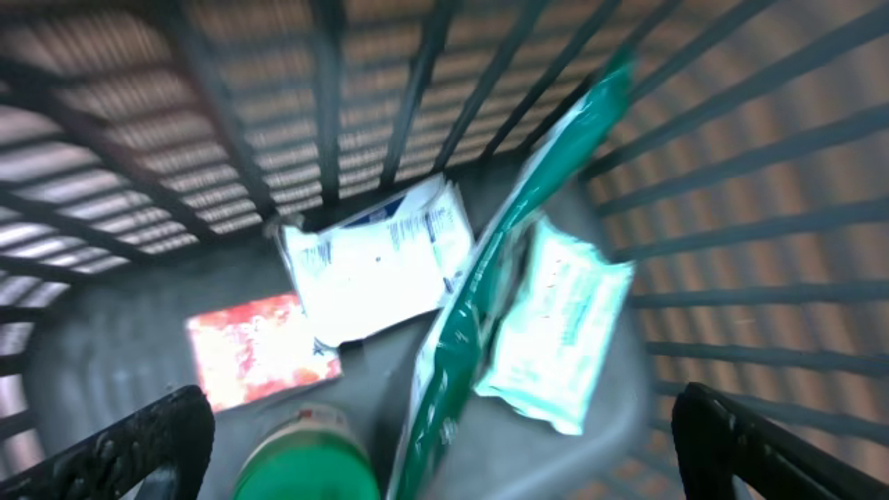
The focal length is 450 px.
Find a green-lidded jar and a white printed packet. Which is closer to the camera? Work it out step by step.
Green-lidded jar: pixel (307, 464), depth ~ 19.5 cm
White printed packet: pixel (553, 335), depth ~ 29.9 cm
Comparison: 19.5 < 29.9
Closer: green-lidded jar
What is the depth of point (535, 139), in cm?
31.5
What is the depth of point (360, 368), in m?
0.289
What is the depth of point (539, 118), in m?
0.278
